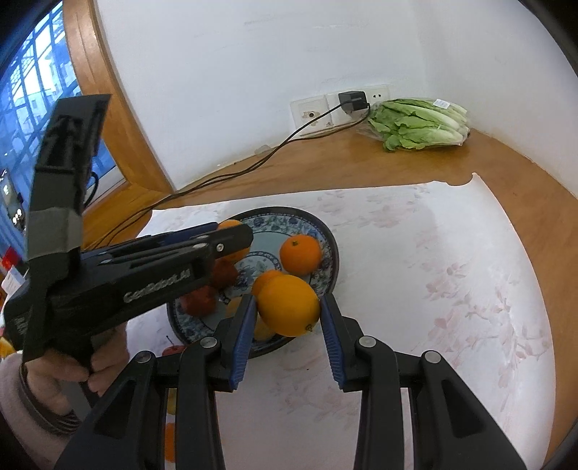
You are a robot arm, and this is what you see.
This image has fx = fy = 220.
Which way, up or down in the image, would the largest orange at x=288, y=304 have to slide to end up at the blue-patterned plate at x=274, y=226? Answer in JSON. Answer: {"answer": "up"}
Is the largest orange at x=288, y=304 less than 2 cm wide? Answer in JSON. Answer: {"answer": false}
Moving the blue-patterned plate at x=274, y=226 so it sits at the largest orange at x=288, y=304: farther from the camera, or closer to the camera? Answer in JSON. Answer: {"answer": "closer"}
